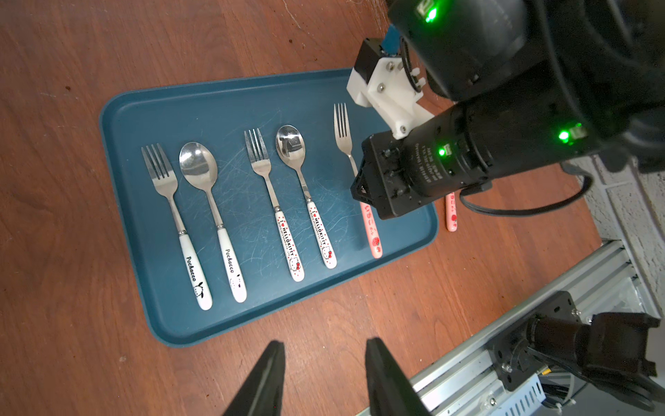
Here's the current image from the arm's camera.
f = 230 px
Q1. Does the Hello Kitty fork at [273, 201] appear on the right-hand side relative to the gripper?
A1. nope

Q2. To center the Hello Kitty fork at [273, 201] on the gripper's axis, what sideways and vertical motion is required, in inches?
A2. 2.6 inches to the left; 1.2 inches down

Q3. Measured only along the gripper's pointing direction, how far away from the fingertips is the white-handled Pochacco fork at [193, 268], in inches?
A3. approximately 5.2 inches

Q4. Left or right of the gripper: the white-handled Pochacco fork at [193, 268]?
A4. left

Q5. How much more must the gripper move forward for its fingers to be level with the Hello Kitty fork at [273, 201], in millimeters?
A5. approximately 198 millimeters

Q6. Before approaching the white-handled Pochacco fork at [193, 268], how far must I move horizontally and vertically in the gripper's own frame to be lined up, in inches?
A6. 5.6 inches to the left; 2.9 inches down

